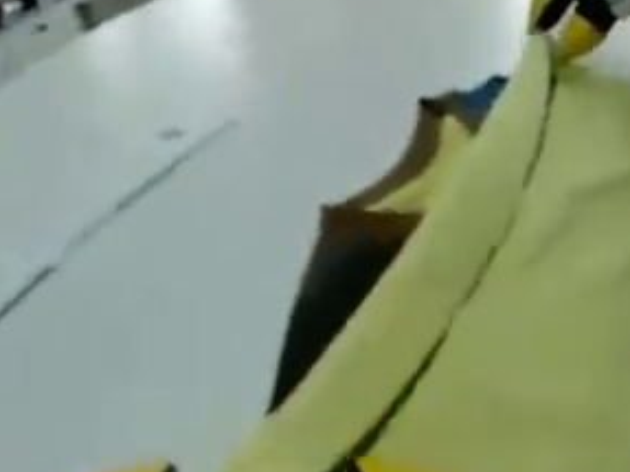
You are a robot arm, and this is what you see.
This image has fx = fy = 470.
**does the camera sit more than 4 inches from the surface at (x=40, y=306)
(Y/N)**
Y

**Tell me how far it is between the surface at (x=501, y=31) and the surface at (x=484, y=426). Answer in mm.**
394 millimeters or so.

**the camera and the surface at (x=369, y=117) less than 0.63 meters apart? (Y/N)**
Y

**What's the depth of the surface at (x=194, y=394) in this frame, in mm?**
154 millimeters.

